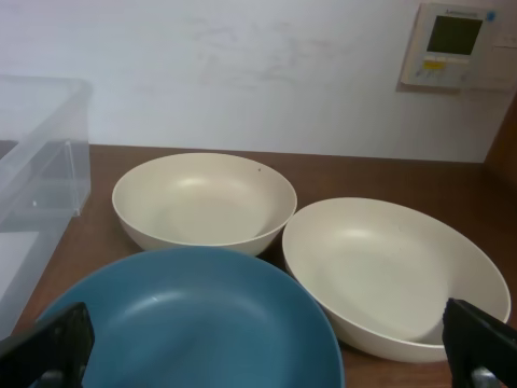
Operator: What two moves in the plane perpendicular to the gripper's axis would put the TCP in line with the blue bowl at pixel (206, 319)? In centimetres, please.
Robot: 4.5 left, 14.4 down
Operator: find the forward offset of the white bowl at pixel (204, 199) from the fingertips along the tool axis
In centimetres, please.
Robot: 34.4
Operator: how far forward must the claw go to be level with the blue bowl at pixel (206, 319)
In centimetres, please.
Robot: 14.7
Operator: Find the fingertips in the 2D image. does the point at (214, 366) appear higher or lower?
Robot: lower
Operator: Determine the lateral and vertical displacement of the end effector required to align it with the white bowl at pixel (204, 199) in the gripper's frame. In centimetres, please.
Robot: 7.6 left, 12.9 down
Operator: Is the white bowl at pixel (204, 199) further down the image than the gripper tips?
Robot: no
